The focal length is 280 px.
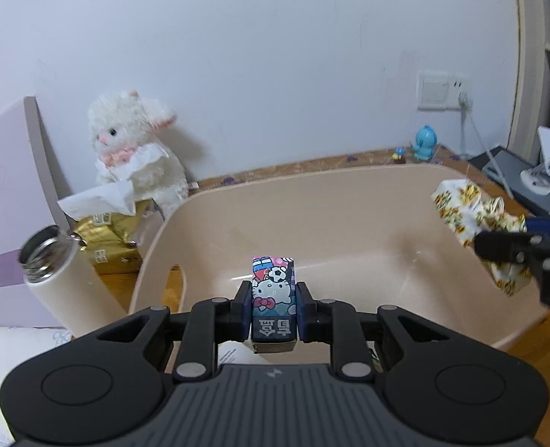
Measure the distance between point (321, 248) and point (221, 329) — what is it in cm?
24.1

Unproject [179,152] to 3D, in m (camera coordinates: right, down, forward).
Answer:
(-0.189, -0.139, 0.521)

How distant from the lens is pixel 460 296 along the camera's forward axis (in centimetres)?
25.1

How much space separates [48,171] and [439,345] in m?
0.64

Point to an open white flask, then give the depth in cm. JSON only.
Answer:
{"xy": [59, 276], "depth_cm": 17.8}

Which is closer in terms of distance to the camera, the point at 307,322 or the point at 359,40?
the point at 307,322

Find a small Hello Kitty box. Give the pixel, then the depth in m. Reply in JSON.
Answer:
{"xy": [274, 295], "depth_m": 0.127}

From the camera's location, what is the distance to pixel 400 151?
1.662ft

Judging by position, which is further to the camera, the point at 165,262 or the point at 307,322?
the point at 165,262

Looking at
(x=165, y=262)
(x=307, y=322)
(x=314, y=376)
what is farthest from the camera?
(x=165, y=262)

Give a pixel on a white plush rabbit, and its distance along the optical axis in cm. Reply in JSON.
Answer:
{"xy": [135, 144], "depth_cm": 38.8}

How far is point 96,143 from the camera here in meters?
0.37

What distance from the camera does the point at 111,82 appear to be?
1.337 ft

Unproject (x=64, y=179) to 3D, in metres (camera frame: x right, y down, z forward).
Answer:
(-0.467, -0.097, 0.492)

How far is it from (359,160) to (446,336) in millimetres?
520

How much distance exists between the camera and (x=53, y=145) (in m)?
0.44

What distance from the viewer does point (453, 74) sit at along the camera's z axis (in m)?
0.49

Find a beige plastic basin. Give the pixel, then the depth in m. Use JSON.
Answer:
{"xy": [312, 186], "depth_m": 0.282}

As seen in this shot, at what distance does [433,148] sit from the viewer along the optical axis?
1.663 feet

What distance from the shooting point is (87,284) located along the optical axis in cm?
20.8

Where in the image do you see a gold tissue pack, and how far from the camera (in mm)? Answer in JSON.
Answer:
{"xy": [112, 235], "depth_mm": 352}

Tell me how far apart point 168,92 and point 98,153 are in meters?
0.17
